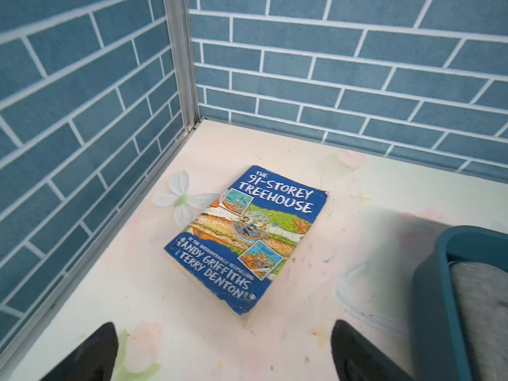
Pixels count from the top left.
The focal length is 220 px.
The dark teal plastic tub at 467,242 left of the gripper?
No.
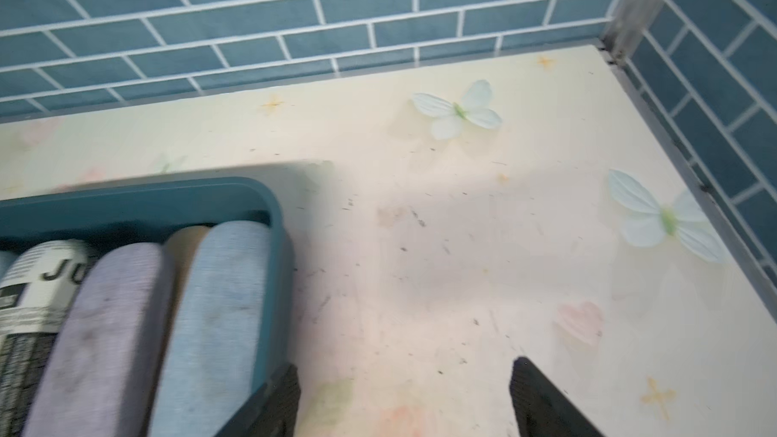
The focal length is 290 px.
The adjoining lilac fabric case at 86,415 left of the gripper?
Yes.
